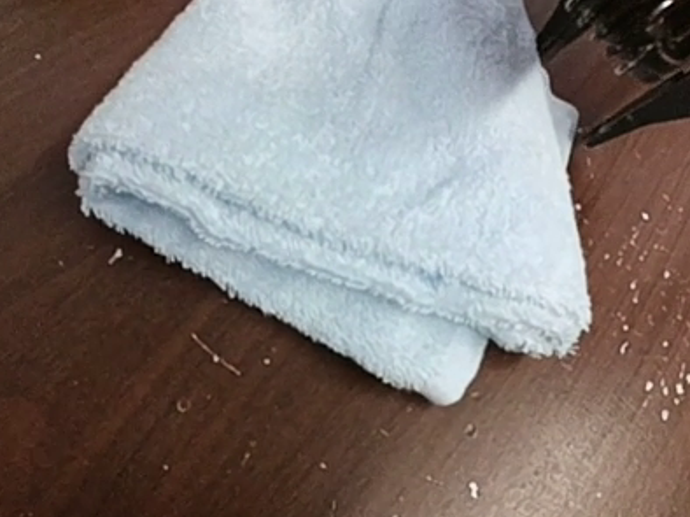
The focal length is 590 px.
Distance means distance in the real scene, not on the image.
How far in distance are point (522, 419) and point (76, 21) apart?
22.5cm

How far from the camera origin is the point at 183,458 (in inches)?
6.05

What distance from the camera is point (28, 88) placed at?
192 mm

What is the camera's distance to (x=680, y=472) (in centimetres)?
18.7

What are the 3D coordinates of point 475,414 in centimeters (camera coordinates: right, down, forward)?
(4.1, 5.0, 17.9)

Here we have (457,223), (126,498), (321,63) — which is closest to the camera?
(126,498)

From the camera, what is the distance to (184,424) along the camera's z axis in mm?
158

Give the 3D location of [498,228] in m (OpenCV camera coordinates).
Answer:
(0.045, -0.009, 0.171)

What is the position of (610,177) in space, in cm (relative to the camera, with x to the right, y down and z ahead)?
(11.8, -3.7, 24.4)

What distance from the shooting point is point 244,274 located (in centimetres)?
17.2

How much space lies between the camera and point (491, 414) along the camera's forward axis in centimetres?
18.1

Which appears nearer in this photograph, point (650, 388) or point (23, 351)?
point (23, 351)

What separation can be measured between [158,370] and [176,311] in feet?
0.062

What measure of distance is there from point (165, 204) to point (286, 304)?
0.045 m

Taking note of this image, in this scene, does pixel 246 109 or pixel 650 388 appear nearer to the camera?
pixel 246 109

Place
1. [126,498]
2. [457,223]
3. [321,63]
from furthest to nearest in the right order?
[321,63], [457,223], [126,498]

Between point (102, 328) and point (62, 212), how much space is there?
1.64 inches

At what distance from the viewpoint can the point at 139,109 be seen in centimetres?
16.1

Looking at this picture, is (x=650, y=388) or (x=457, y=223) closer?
(x=457, y=223)

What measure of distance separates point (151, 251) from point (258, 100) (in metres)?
0.056

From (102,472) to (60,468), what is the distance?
0.040 feet

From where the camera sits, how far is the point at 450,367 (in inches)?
6.73

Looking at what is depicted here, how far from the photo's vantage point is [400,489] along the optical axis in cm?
16.3
